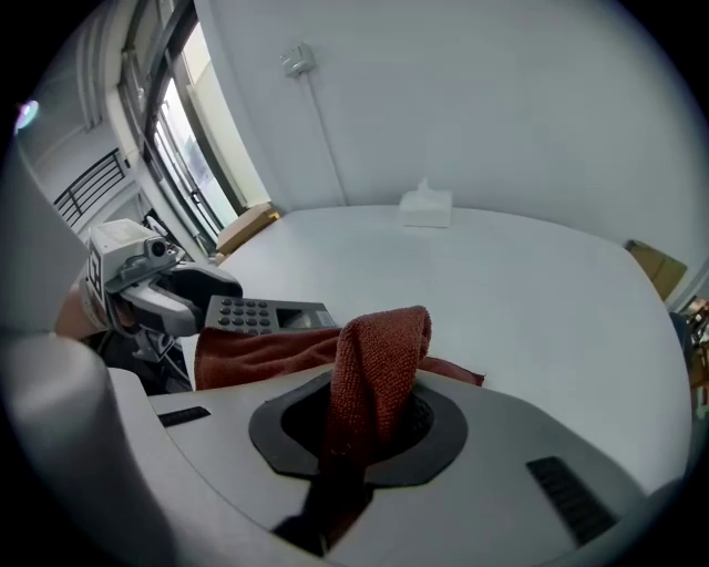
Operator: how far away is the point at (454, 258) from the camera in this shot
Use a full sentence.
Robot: The point at (454, 258) has a depth from the camera of 244 mm.
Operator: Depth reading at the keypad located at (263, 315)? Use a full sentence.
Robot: The z-distance from the camera to the keypad located at (263, 315) is 144 mm.
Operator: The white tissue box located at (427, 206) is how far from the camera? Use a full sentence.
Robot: The camera sees the white tissue box located at (427, 206) at a depth of 292 mm.
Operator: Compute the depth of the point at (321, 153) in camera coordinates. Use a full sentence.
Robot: The distance from the camera to the point at (321, 153) is 477 mm.
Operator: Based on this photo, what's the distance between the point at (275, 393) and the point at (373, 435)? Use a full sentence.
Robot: The direct distance between the point at (275, 393) and the point at (373, 435) works out to 47 mm.
